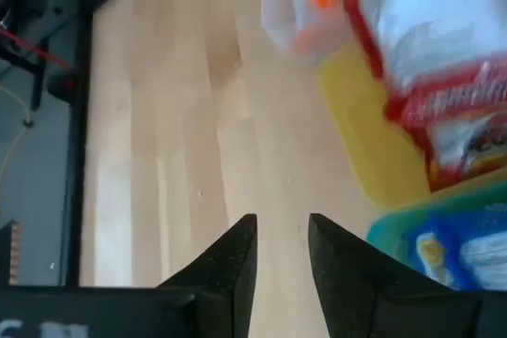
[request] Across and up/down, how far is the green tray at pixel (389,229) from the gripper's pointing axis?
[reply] Right by 7.4 cm / down by 4.2 cm.
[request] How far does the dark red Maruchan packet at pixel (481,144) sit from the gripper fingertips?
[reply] Around 13.1 cm.
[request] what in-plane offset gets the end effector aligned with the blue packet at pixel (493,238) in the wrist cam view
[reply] Right by 11.5 cm / down by 3.1 cm.
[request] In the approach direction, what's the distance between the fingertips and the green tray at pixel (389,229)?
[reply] Around 6.8 cm.
